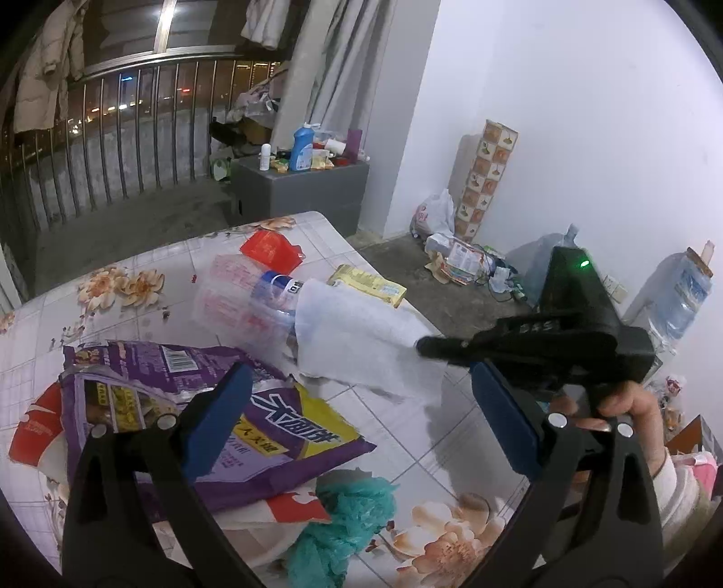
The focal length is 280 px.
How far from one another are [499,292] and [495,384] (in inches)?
55.20

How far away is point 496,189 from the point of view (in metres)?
1.459

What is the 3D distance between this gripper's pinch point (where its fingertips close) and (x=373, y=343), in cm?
11.3

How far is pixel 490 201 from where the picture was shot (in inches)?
57.35

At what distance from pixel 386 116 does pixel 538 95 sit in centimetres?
90.7

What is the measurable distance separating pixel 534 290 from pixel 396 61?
1366 mm

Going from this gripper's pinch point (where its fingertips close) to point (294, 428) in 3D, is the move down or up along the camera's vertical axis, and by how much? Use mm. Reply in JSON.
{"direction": "down", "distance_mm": 67}

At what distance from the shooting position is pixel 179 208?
1.442 meters

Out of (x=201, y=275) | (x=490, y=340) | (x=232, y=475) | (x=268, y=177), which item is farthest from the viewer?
(x=268, y=177)

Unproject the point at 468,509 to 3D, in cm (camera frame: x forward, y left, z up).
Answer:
(17.5, -9.3, -19.6)

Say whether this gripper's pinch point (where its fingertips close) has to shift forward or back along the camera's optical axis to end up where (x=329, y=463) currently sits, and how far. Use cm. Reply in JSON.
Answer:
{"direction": "forward", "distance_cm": 2.3}

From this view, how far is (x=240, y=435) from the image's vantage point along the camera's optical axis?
0.146m

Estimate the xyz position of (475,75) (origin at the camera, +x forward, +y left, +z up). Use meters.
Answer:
(1.131, -0.635, 1.204)

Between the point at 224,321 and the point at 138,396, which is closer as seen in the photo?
the point at 138,396

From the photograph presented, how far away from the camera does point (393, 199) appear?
4.517 ft

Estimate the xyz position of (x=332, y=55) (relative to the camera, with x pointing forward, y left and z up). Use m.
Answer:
(0.989, 0.151, 1.132)

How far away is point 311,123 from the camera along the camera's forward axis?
47.75 inches

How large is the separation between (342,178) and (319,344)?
3.474ft

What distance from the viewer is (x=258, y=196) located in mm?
982

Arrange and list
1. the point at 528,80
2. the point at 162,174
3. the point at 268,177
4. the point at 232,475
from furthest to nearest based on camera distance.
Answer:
the point at 162,174, the point at 528,80, the point at 268,177, the point at 232,475

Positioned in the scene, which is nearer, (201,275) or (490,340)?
(490,340)

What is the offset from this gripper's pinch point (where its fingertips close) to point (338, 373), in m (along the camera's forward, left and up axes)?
(0.134, 0.025, -0.049)

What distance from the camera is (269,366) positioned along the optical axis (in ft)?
0.834

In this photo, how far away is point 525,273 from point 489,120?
2.992ft

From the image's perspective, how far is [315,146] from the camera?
1137mm

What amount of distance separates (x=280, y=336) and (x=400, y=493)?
0.622 feet

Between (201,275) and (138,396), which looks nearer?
(138,396)
